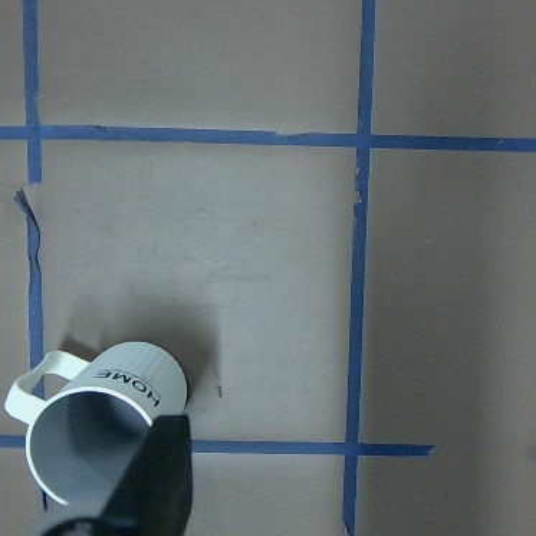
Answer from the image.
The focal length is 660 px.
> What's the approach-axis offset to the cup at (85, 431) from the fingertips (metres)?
about 0.299 metres
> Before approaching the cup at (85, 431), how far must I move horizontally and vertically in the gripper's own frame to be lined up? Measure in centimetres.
left: 19.2 centimetres, down: 14.5 centimetres
